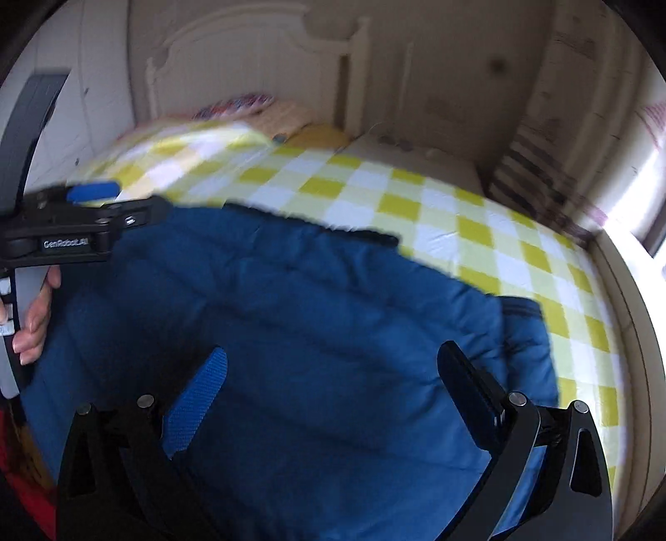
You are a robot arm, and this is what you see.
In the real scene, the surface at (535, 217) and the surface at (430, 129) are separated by 57cm, point to point.
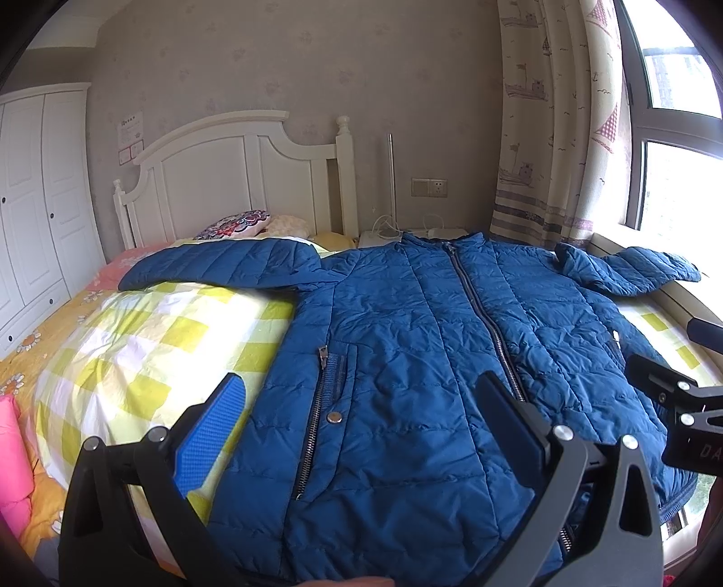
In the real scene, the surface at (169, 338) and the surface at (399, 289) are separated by 34cm, point to point.
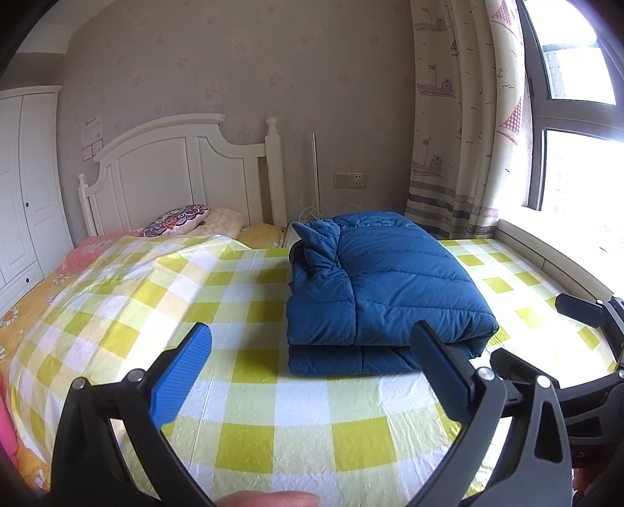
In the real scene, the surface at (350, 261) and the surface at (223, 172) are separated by 108cm, point to point.
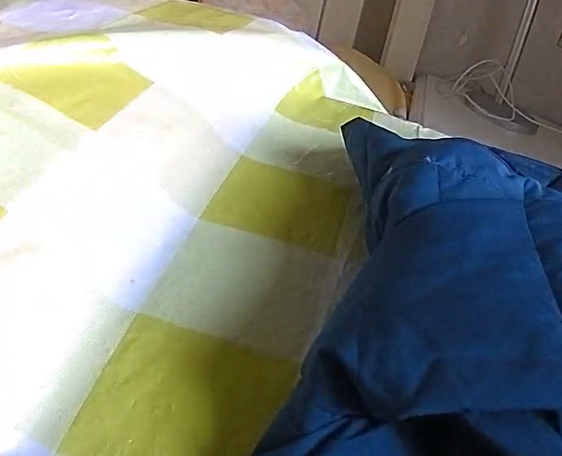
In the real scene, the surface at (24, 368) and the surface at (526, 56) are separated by 103cm, point to point.
